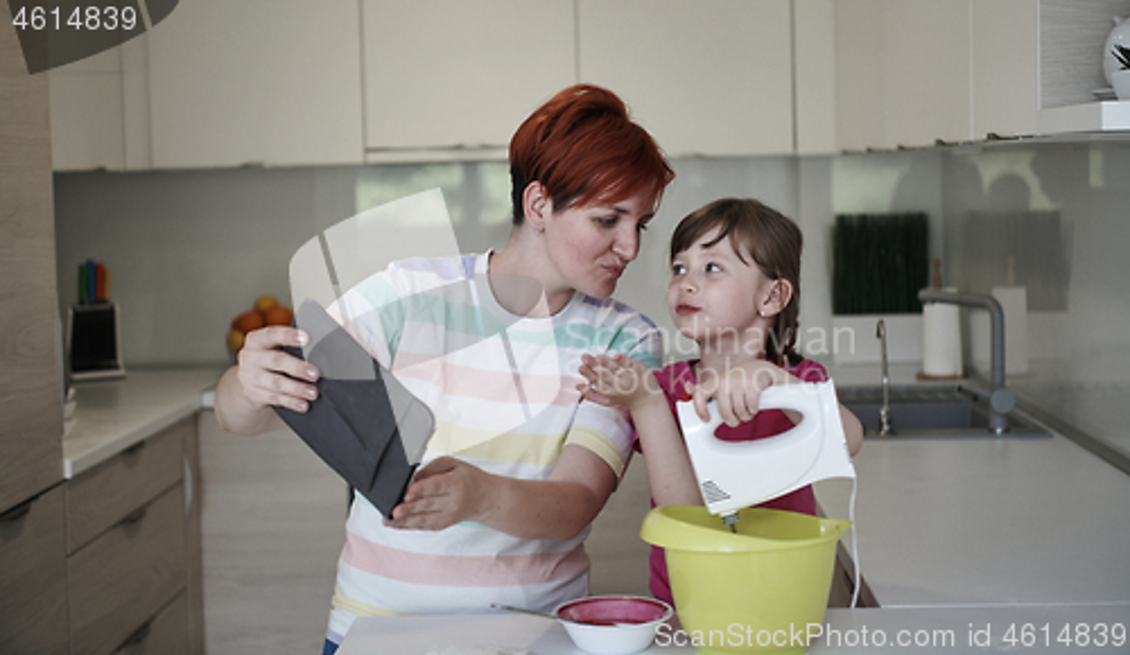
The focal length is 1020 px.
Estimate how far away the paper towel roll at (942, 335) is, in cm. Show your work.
Opposite edges: (942, 302), (942, 377)
Real size ≈ 19.3 cm
Size in the image = 377 − 302 = 75 px
Depth = focal length × real size ÷ size in the image = 1020 × 19.3 ÷ 75 = 262.5 cm
